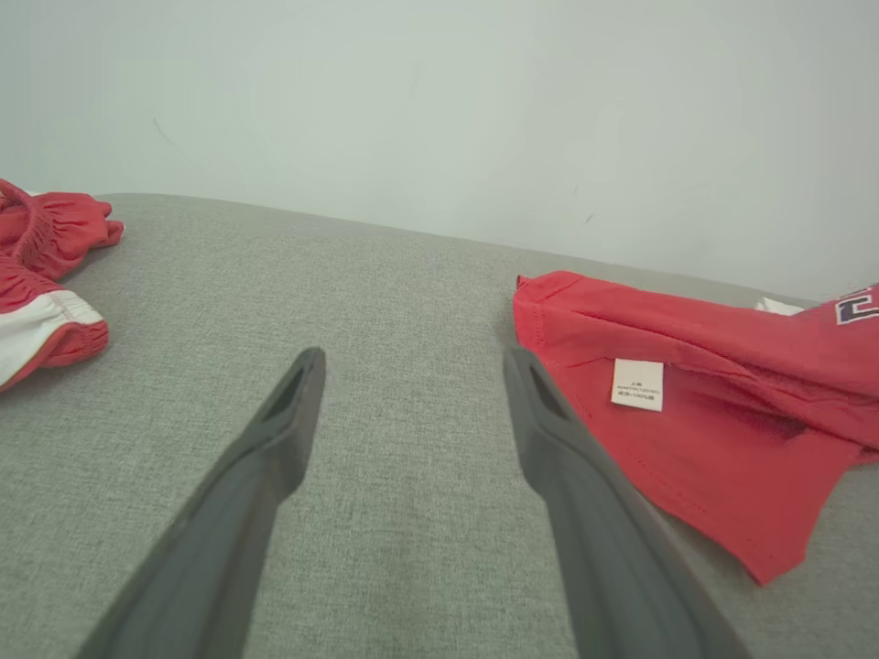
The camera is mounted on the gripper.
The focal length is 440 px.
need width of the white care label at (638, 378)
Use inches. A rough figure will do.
1 inch
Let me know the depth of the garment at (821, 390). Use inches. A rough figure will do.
9 inches
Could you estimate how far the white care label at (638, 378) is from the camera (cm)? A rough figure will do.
24 centimeters
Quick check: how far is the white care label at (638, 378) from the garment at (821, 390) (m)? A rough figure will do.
0.10 meters
